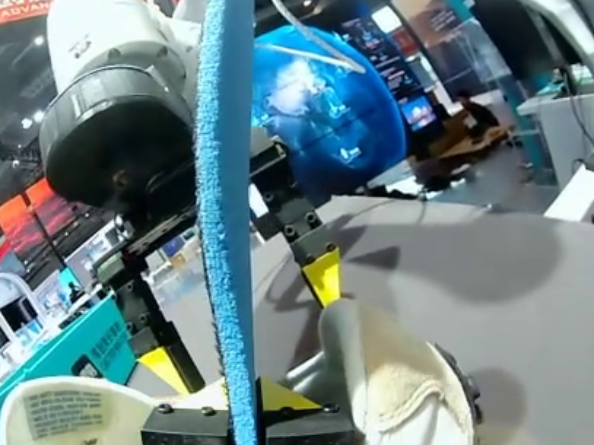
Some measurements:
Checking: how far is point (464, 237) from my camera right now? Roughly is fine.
Estimated at 32 centimetres.
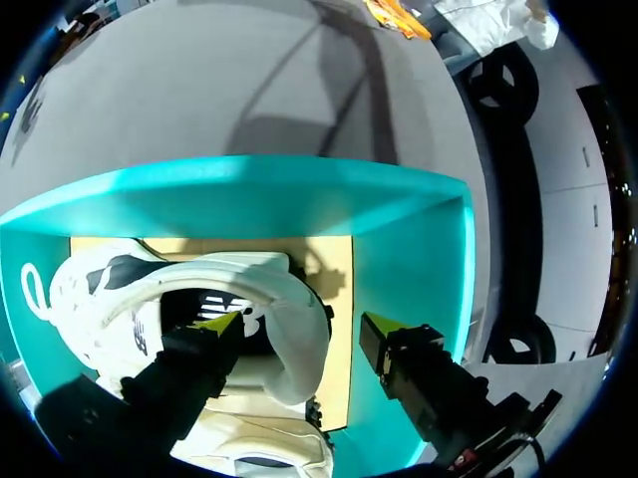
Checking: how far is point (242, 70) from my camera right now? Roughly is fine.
Estimated at 19 centimetres.
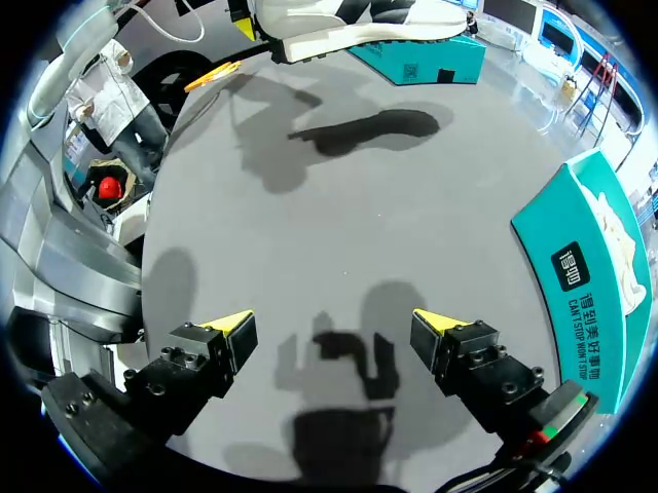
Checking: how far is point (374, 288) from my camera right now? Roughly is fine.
Estimated at 24 centimetres.
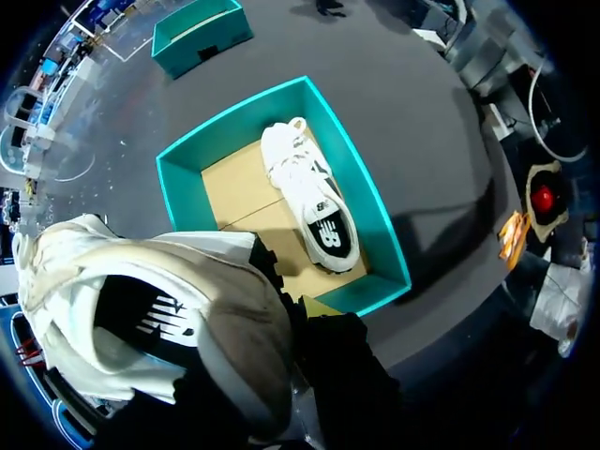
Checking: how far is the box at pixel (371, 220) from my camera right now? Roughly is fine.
Estimated at 29 centimetres.
